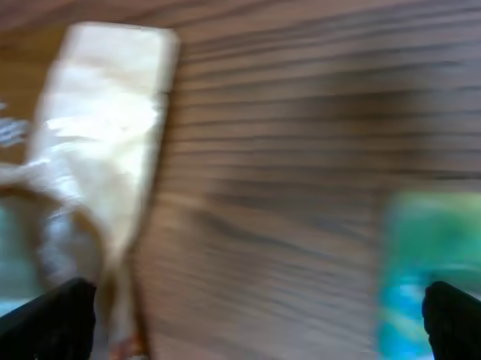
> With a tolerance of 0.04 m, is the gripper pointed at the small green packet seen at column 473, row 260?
no
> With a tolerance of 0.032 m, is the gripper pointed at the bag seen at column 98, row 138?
no
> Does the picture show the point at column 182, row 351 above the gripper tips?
no
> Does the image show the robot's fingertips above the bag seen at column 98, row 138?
no
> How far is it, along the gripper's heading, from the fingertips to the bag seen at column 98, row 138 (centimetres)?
5.4 cm
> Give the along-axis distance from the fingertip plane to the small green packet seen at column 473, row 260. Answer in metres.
0.007 m
